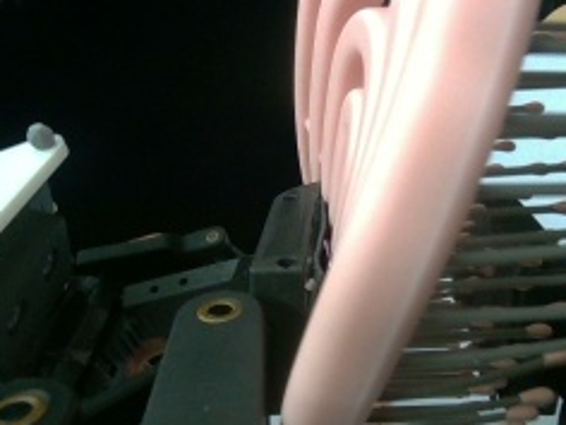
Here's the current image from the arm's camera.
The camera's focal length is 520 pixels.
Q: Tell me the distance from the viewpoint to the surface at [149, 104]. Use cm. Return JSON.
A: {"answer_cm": 103}
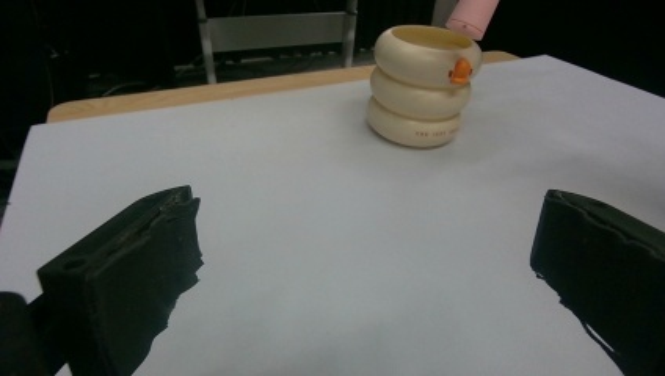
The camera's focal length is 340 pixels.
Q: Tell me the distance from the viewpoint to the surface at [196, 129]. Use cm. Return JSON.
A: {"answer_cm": 35}
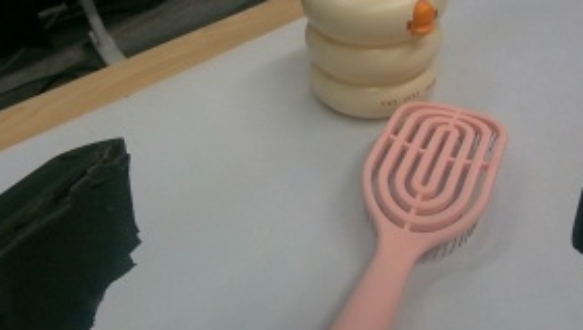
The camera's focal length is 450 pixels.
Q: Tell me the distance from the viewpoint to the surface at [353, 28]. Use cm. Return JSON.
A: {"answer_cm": 29}
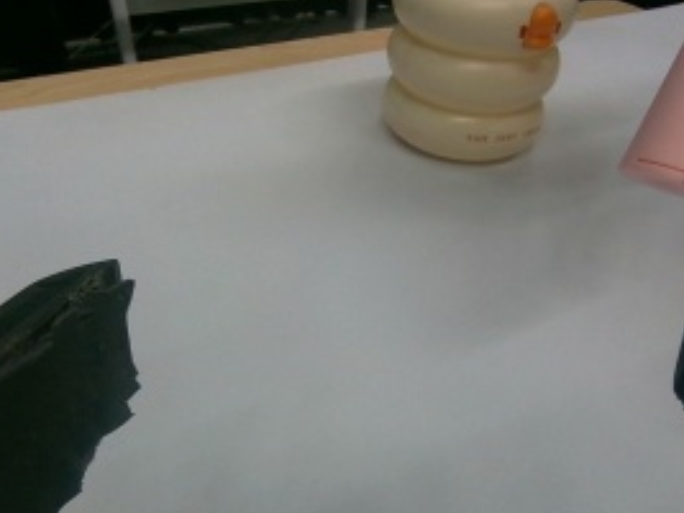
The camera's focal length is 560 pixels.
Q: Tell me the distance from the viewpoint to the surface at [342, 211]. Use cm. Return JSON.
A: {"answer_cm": 30}
